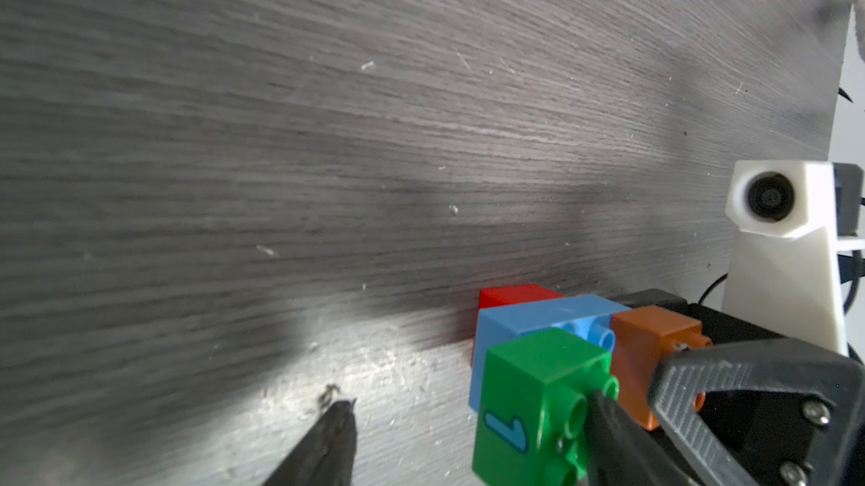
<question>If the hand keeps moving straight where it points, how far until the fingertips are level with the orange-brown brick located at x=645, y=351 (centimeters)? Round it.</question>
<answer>3 cm</answer>
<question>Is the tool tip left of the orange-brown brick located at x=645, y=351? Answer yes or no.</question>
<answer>yes</answer>
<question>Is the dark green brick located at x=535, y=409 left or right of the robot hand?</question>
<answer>right</answer>
